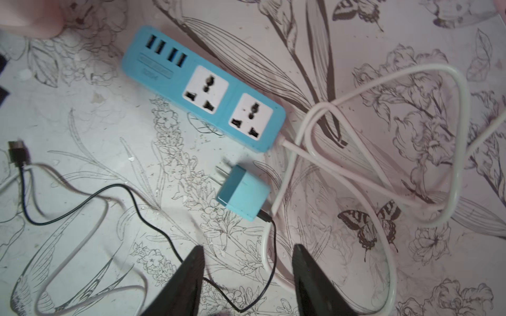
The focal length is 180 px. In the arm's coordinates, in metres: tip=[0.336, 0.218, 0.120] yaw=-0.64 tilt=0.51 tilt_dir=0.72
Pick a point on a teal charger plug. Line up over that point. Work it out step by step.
Teal charger plug: at (243, 193)
Going straight down, the gripper lands at: (240, 212)
Error right in the image ≈ 0.002 m
Error up in the image ≈ 0.017 m
Image right, in the arm's axes = (cos(yaw), sin(yaw)) = (cos(-0.64), sin(-0.64)) = (0.802, -0.597)
Image up, in the arm's axes = (-sin(yaw), cos(yaw)) = (0.597, 0.802)
Move = error right × image right + error up × image up = 0.002 × (0.802, -0.597) + 0.017 × (0.597, 0.802) = (0.012, 0.012) m
New position = tip + move = (0.336, 0.218) + (0.012, 0.012) = (0.348, 0.230) m
Distance to move = √(0.012² + 0.012²) = 0.017 m
Already lined up (within 0.02 m)? 0.017 < 0.02, so yes
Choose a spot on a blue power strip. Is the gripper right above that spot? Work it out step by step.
Blue power strip: at (160, 63)
Going straight down, the gripper lands at: (240, 212)
Error right in the image ≈ -0.076 m
Error up in the image ≈ 0.132 m
Image right, in the arm's axes = (cos(yaw), sin(yaw)) = (cos(-0.64), sin(-0.64)) = (0.802, -0.597)
Image up, in the arm's axes = (-sin(yaw), cos(yaw)) = (0.597, 0.802)
Move = error right × image right + error up × image up = -0.076 × (0.802, -0.597) + 0.132 × (0.597, 0.802) = (0.018, 0.151) m
New position = tip + move = (0.336, 0.218) + (0.018, 0.151) = (0.354, 0.369) m
Distance to move = √(0.018² + 0.151²) = 0.152 m
Lined up (within 0.02 m)? 0.152 ≥ 0.02, so no
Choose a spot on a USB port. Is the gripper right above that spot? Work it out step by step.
USB port: at (153, 37)
Going straight down, the gripper lands at: (240, 212)
Error right in the image ≈ -0.084 m
Error up in the image ≈ 0.154 m
Image right, in the arm's axes = (cos(yaw), sin(yaw)) = (cos(-0.64), sin(-0.64)) = (0.802, -0.597)
Image up, in the arm's axes = (-sin(yaw), cos(yaw)) = (0.597, 0.802)
Move = error right × image right + error up × image up = -0.084 × (0.802, -0.597) + 0.154 × (0.597, 0.802) = (0.025, 0.174) m
New position = tip + move = (0.336, 0.218) + (0.025, 0.174) = (0.361, 0.392) m
Distance to move = √(0.025² + 0.174²) = 0.176 m
Lined up (within 0.02 m)? 0.176 ≥ 0.02, so no
